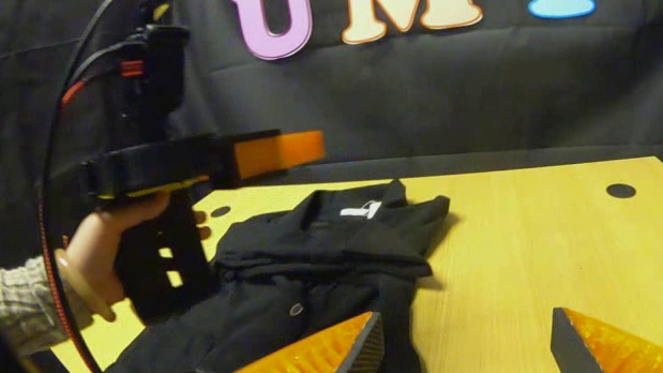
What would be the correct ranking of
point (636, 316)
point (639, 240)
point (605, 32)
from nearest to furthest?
point (636, 316) → point (639, 240) → point (605, 32)

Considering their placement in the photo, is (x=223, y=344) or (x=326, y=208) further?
(x=326, y=208)

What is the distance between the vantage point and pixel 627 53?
0.56 meters

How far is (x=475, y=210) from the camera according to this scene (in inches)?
20.20

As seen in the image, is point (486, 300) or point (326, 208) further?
point (326, 208)

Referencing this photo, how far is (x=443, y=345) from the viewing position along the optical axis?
293 millimetres

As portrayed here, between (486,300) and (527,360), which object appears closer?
(527,360)

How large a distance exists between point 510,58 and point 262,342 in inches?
32.36

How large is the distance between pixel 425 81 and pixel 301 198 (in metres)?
0.44

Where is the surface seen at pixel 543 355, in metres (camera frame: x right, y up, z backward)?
(0.171, -0.173, -0.235)

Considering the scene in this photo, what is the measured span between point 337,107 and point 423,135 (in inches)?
10.05

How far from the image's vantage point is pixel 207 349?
1.153ft

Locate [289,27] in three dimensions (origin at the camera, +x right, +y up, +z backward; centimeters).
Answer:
(-15.6, 50.8, -93.2)

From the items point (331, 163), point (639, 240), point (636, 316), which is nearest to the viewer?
point (636, 316)

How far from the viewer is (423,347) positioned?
299 mm

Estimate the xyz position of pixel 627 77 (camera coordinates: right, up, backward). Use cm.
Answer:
(68.1, 31.6, -59.1)

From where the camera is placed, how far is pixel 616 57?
58.4 centimetres

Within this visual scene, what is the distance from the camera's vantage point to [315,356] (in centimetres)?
11.3

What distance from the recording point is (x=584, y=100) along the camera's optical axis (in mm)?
670

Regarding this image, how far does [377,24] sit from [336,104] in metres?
0.27

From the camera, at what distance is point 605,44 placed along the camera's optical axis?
0.59m

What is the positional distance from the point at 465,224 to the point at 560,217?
14.3 cm

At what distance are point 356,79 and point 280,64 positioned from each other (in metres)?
0.25
